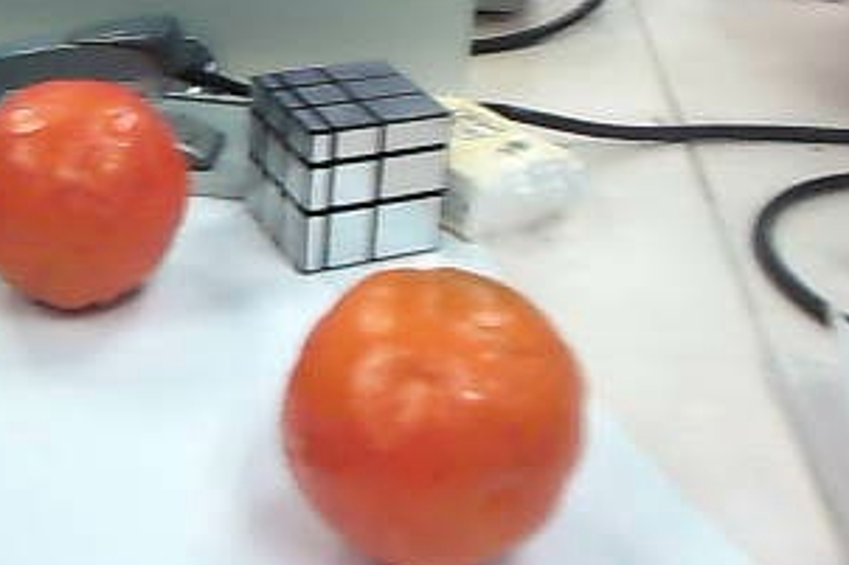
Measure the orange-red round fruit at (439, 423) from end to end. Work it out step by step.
Physical span ≈ 7.2 cm
Edge pixels: (328, 312), (541, 524)
Apparent span = √((541 - 328)² + (524 - 312)²) = 301 px
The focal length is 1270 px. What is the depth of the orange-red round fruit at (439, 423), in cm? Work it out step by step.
Depth = focal length × physical span / apparent span = 1270 × 7.2 / 301 = 30.4 cm
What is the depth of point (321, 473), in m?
0.31
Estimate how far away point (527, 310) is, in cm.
31.8
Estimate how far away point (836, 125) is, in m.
0.61
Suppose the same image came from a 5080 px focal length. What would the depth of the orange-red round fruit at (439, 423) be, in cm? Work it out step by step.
Depth = focal length × physical span / apparent span = 5080 × 7.2 / 301 = 121.5 cm
